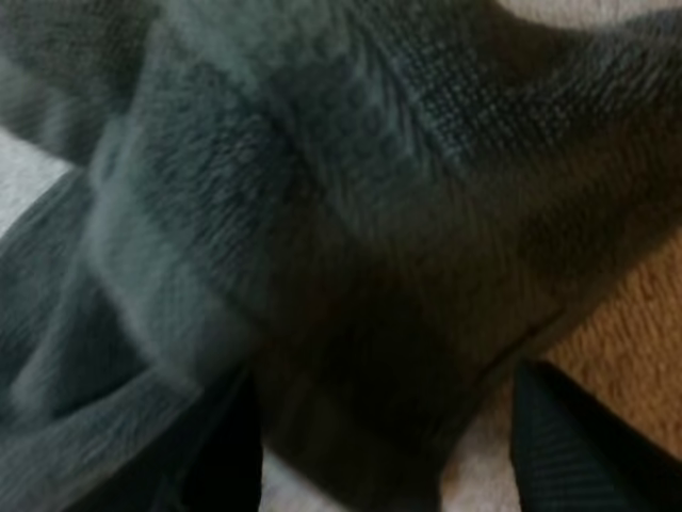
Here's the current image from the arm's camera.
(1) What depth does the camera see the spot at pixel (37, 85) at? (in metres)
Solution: 0.171 m.
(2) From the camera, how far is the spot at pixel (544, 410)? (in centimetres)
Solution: 10.4 cm.
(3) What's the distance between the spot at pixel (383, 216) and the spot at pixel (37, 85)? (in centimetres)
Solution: 9.9 cm.
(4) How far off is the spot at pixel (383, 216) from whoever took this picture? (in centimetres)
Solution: 14.4 cm.
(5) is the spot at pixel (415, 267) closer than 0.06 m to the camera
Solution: No.
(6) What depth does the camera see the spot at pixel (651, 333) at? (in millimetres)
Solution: 164 mm.
